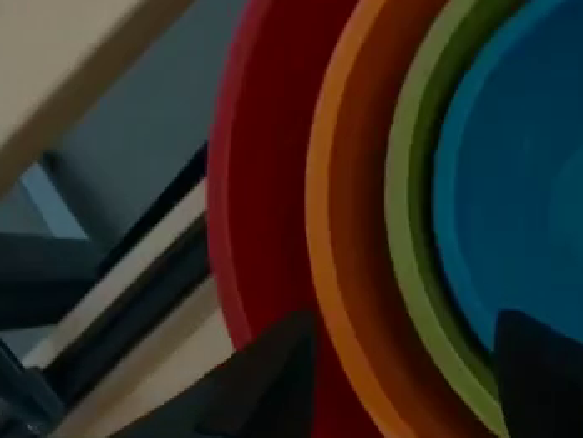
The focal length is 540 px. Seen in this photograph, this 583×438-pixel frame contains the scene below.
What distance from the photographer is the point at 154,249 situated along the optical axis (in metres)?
0.29

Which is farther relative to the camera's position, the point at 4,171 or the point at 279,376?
the point at 4,171

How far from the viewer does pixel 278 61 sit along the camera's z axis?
175 millimetres

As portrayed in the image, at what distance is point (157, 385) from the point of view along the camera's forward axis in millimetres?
294

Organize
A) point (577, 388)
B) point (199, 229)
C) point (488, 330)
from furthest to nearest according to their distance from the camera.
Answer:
point (199, 229)
point (488, 330)
point (577, 388)

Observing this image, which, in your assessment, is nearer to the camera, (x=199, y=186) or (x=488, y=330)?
(x=488, y=330)

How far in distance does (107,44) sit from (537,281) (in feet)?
0.78

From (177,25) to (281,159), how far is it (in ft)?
0.55

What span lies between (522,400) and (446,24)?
0.407ft

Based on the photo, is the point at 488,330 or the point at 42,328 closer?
the point at 488,330

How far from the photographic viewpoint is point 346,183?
0.17 m

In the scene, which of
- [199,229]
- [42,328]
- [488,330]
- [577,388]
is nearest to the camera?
[577,388]

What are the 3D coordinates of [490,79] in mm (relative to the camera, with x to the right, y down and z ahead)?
(66, -46, 174)

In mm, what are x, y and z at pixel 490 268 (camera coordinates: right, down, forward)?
(69, 17, 179)

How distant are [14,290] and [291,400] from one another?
283 millimetres

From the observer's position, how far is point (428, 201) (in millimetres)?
180

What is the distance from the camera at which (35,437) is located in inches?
12.30

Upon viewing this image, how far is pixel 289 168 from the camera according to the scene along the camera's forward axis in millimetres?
183

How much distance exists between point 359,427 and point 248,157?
0.301 ft

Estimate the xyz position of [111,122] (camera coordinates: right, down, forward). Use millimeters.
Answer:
(-99, -53, 321)

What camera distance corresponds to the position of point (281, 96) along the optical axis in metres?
0.18

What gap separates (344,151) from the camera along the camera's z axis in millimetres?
174

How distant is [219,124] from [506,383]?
11.7 cm
